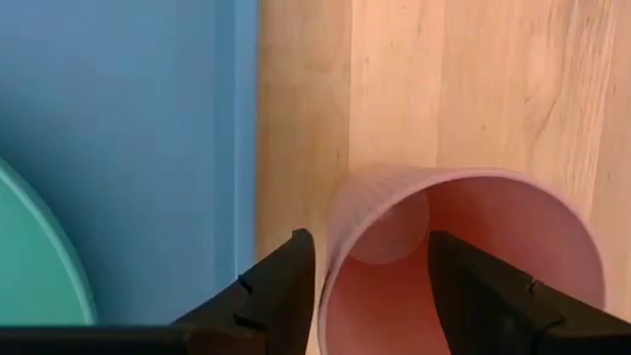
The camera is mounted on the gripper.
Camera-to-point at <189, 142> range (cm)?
18.9

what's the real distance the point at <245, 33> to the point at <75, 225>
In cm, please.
12.2

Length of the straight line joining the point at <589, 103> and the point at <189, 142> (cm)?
20.9

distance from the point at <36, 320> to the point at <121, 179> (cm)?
7.5

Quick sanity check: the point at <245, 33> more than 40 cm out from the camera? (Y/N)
N.

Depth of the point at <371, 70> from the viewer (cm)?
19.2

